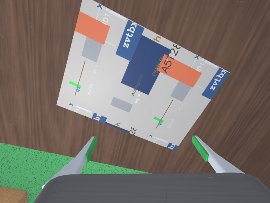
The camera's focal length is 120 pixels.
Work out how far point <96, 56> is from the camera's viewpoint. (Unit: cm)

About 23.0 centimetres.

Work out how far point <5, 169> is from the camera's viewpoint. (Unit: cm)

About 124.9 centimetres.

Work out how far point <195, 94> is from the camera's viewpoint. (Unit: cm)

About 25.3 centimetres.

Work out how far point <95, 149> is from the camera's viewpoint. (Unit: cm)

About 30.4 centimetres.

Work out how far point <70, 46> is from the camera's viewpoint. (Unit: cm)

About 22.4 centimetres.

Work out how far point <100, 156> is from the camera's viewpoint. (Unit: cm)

About 31.1 centimetres.

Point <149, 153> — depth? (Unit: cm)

About 30.6 centimetres.

